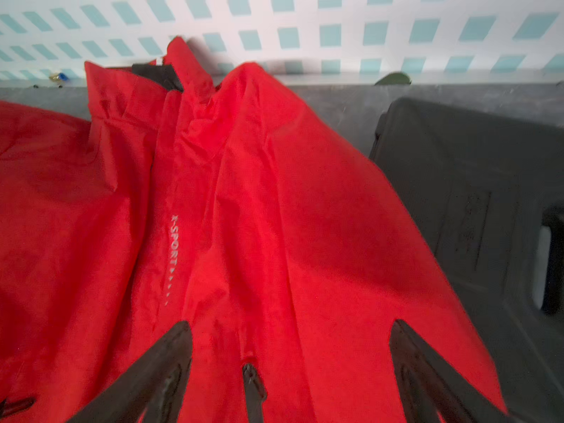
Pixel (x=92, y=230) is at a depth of twenty-six centimetres.
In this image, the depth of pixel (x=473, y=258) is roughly twenty centimetres.
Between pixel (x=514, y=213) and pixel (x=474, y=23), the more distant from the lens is pixel (x=474, y=23).
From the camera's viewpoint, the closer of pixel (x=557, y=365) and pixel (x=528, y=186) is pixel (x=557, y=365).
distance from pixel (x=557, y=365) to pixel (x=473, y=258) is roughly eight centimetres
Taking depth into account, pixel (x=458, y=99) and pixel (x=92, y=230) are forty-seven centimetres apart.
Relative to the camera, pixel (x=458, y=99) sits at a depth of thirty centimetres.
